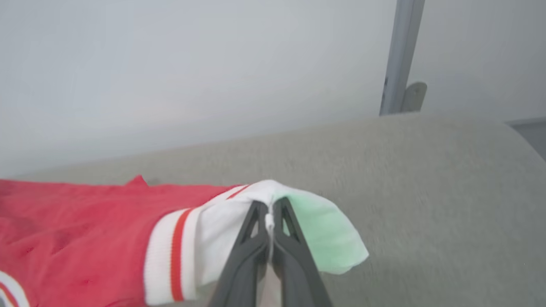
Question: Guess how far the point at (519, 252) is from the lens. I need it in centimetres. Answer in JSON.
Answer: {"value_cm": 21.4}

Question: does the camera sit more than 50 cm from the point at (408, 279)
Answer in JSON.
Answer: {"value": false}

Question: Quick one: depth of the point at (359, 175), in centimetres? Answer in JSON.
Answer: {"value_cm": 28.7}

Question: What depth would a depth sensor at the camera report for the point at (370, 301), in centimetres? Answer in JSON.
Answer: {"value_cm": 20.9}

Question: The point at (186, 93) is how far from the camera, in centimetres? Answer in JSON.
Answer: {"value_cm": 44.9}

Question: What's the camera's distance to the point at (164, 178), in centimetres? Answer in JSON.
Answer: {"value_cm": 33.7}

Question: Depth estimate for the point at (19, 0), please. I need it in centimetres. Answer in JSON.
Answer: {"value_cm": 31.5}

